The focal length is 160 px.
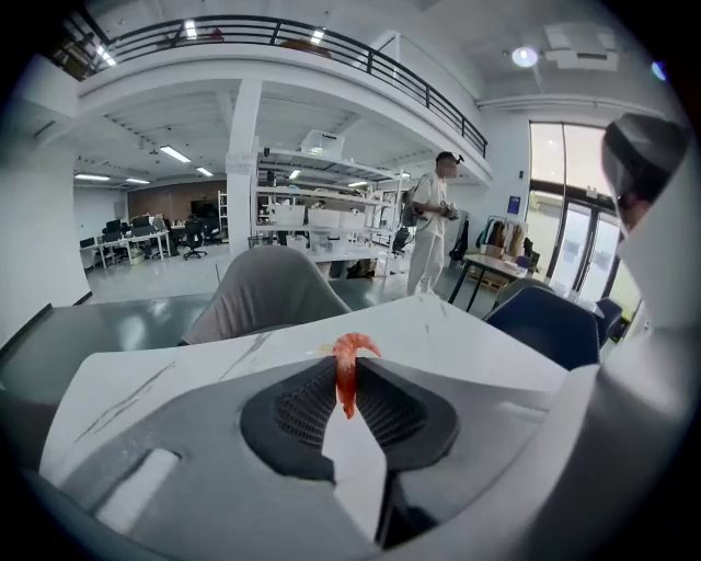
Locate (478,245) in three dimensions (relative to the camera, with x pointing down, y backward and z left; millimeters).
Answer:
(-861, -3676, -3415)

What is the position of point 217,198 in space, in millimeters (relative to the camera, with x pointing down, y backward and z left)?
(-2995, -4885, 4926)

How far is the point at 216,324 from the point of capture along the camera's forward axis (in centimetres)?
40.7

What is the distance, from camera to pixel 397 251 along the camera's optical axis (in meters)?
5.954

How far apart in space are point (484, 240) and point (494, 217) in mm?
730

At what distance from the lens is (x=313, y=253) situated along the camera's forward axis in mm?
2342

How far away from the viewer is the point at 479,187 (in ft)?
11.726

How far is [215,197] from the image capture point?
4.826 meters

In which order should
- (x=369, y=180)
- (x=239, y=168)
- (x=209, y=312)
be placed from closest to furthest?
(x=209, y=312), (x=239, y=168), (x=369, y=180)

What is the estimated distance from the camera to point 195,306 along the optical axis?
130.2cm

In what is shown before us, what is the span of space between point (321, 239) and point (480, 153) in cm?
492.1

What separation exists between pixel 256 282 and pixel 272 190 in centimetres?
151.0

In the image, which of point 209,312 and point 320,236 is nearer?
point 209,312

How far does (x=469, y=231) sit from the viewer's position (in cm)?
396.7

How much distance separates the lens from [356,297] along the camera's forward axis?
217.0 centimetres

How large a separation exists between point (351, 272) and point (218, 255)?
3.740 m

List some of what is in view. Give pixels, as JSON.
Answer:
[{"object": "orange-pink shrimp", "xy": [348, 368]}]

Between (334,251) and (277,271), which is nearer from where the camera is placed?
(277,271)
